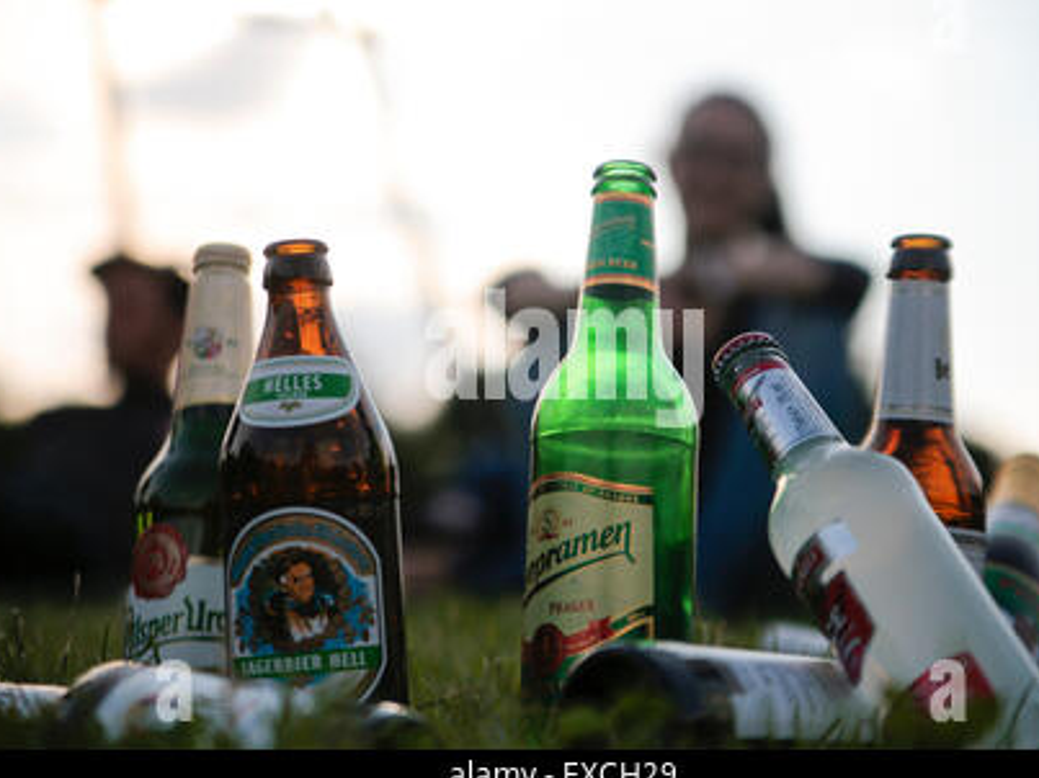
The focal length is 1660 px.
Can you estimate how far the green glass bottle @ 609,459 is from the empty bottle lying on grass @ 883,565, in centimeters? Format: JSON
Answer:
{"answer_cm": 14.9}
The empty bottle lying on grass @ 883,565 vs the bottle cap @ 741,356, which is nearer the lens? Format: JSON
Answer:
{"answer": "empty bottle lying on grass"}
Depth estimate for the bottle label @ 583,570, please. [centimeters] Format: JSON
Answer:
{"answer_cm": 67.3}
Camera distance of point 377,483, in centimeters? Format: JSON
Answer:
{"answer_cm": 69.0}
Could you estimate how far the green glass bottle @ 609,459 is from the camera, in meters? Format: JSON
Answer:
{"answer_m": 0.704}
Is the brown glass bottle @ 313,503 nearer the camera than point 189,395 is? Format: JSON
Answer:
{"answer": true}
